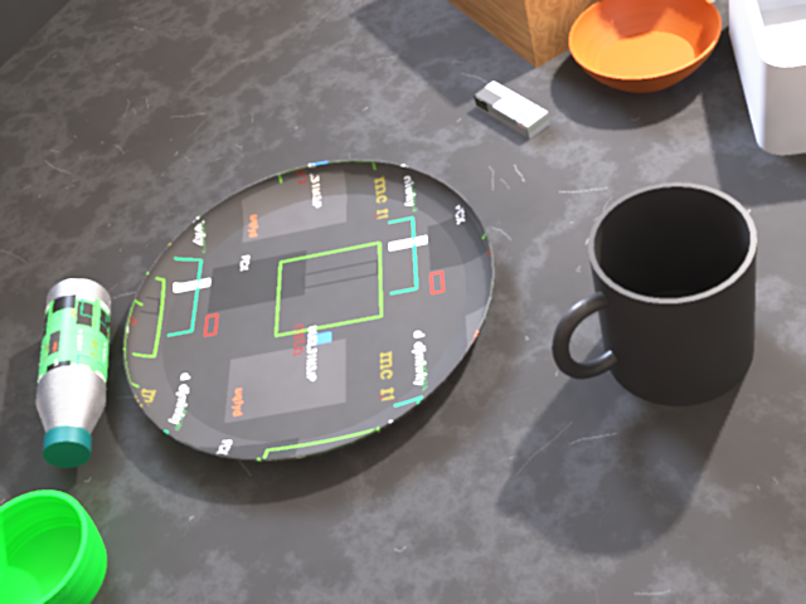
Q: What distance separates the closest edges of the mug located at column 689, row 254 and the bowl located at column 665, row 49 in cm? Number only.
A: 17.7
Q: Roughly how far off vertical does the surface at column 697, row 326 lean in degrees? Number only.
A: 0
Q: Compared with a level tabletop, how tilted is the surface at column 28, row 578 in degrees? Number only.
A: 0
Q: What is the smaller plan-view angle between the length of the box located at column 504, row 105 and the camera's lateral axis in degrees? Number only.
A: 52
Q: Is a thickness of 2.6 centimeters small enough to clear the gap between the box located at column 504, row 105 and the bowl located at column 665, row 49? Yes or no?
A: Yes
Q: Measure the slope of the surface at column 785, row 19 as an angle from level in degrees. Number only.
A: 0
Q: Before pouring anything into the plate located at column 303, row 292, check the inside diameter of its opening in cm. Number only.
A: 26.6
